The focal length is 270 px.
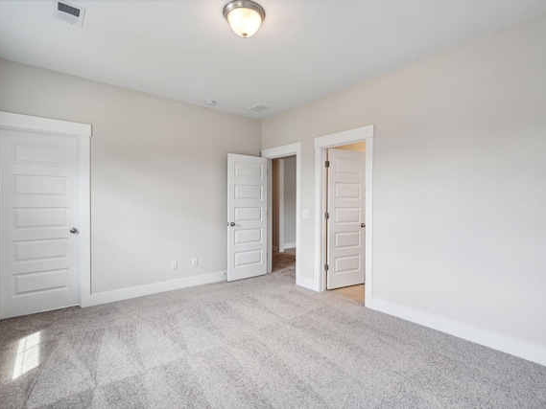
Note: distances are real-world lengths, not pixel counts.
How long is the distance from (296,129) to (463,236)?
271 cm

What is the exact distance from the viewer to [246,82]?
3432mm

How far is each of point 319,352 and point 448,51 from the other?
3.10m

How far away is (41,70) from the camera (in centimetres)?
308

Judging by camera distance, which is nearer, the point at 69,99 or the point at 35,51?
the point at 35,51

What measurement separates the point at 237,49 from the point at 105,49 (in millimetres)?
1297

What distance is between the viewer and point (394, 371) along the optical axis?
6.94 feet

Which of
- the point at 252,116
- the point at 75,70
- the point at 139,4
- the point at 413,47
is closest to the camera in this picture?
the point at 139,4

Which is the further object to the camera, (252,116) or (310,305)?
(252,116)

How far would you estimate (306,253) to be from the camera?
418 centimetres

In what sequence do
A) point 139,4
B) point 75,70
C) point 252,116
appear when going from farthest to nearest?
point 252,116
point 75,70
point 139,4

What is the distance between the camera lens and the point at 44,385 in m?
1.95

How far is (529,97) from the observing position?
7.38 ft

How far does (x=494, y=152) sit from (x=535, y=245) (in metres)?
0.84

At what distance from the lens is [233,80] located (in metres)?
3.38

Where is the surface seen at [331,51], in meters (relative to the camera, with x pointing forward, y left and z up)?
(2.71, -0.58, 1.52)

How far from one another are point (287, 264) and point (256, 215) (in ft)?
4.97

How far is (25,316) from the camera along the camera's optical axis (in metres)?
3.06

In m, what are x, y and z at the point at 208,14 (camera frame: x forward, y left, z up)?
(2.18, 0.51, 1.51)

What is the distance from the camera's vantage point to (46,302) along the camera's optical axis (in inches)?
126

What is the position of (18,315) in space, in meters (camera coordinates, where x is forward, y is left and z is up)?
(3.05, 2.83, -1.24)

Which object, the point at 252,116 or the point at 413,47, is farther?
the point at 252,116

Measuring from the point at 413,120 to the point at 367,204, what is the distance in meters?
1.07
